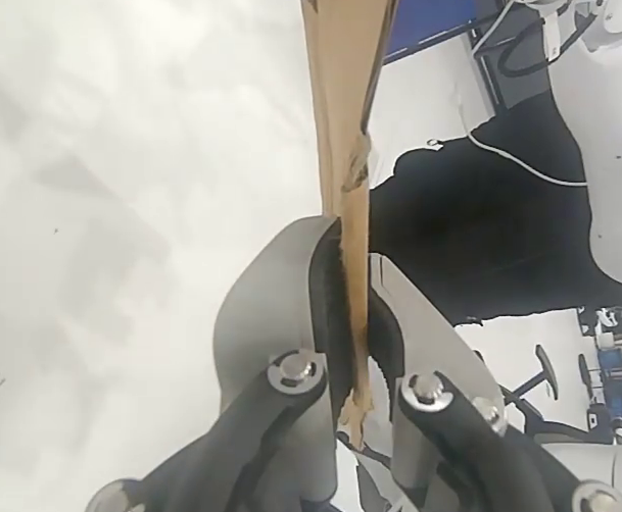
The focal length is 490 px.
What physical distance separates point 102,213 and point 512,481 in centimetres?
27.9

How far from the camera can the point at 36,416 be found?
242mm

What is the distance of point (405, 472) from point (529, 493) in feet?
0.090

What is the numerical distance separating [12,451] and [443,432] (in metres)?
0.226

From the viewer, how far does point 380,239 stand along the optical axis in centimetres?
100.9

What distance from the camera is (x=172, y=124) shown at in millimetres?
357

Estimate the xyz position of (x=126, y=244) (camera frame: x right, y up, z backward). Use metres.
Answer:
(-0.110, 0.007, -0.305)

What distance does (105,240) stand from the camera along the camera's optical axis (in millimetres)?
294

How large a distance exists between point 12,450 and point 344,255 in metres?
0.204

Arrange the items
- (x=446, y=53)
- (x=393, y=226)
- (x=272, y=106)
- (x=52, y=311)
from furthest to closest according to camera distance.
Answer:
1. (x=446, y=53)
2. (x=393, y=226)
3. (x=272, y=106)
4. (x=52, y=311)

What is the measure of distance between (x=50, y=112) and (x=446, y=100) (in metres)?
3.734

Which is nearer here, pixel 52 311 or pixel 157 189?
pixel 52 311

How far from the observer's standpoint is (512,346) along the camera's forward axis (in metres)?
3.356

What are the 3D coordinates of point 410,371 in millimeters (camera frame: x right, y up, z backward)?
(19, -23, -94)

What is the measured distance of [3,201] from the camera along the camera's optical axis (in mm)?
253

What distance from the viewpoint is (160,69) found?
359 mm

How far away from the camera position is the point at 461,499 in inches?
2.98

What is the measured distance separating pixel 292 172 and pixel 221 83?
10.3 cm

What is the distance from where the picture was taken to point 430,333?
105 millimetres

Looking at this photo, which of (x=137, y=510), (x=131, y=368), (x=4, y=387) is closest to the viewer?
(x=137, y=510)

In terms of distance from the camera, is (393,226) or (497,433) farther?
(393,226)

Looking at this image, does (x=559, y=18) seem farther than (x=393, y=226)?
No

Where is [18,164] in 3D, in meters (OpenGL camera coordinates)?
(-0.149, 0.047, -0.263)
